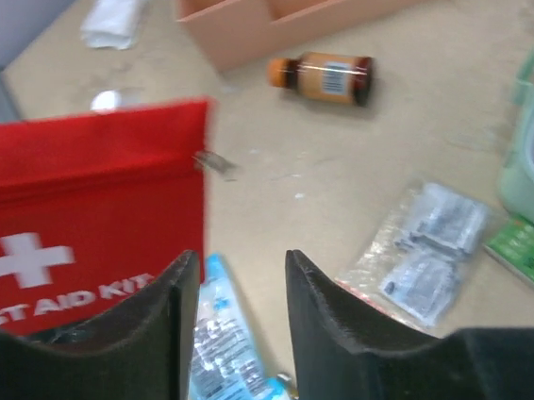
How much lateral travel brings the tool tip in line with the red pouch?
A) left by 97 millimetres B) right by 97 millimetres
A
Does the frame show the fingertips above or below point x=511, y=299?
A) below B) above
B
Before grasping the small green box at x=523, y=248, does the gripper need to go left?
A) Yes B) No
B
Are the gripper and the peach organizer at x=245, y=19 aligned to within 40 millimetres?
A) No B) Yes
A
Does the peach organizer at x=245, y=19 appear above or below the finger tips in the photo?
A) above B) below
A
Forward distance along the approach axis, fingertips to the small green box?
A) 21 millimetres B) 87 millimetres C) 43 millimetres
B
